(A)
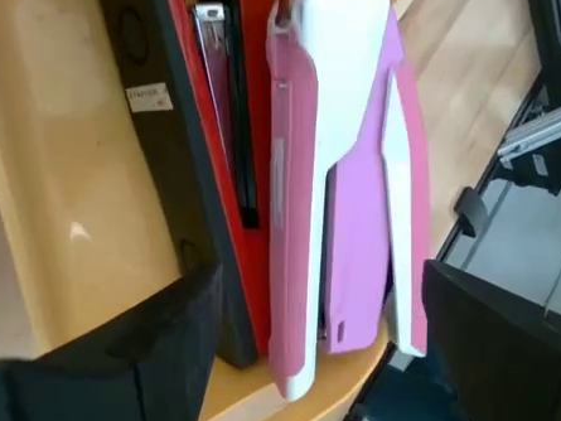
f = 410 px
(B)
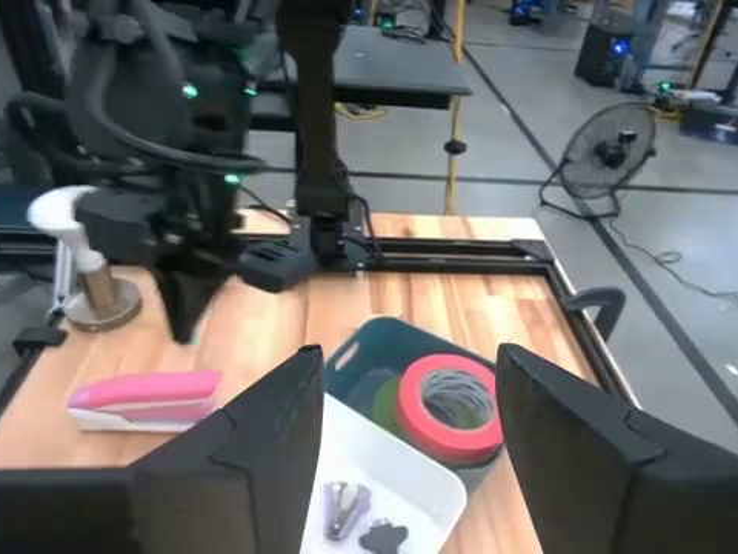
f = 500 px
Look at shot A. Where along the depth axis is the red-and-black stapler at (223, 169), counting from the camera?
0.159 metres
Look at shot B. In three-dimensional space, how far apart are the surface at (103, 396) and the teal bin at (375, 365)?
0.309 metres
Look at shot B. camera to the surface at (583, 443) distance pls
0.070 metres
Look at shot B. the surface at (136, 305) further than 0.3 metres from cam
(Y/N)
Y
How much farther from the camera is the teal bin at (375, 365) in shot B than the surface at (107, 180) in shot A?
0.456 metres
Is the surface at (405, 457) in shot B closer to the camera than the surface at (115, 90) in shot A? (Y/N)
N
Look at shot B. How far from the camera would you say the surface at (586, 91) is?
4.686 metres
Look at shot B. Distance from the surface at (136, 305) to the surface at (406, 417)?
0.426 metres
